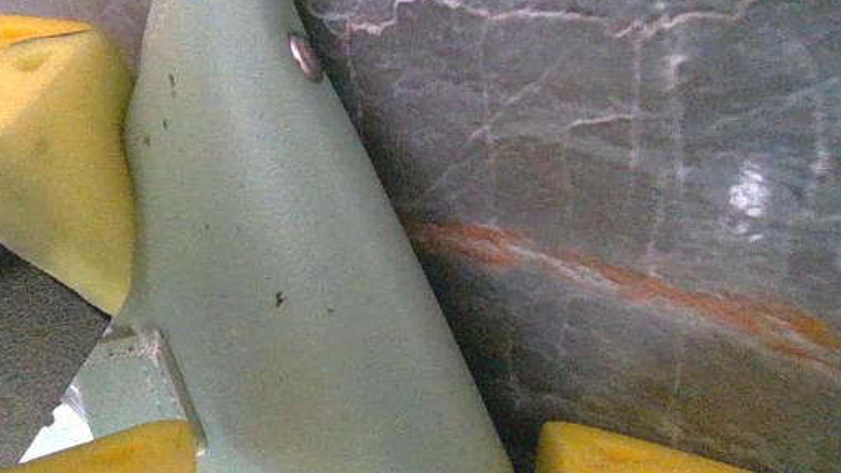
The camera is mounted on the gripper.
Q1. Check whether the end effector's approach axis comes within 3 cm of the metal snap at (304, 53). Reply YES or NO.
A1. NO

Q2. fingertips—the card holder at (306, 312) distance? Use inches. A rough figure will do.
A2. 1

